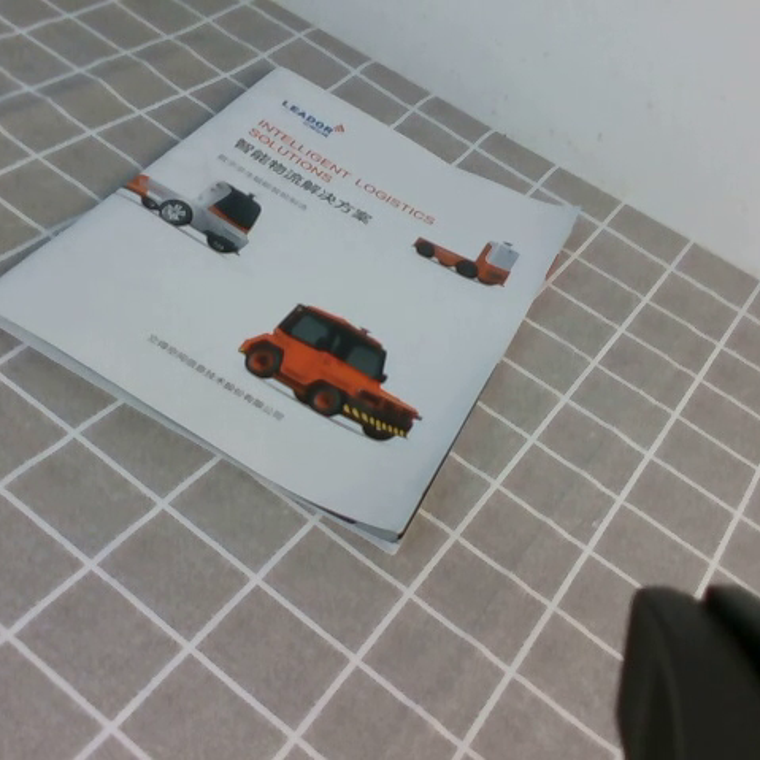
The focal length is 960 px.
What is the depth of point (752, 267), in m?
0.606
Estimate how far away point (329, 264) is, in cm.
50.6
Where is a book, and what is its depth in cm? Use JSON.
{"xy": [302, 291], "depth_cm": 48.7}
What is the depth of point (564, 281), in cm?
55.5
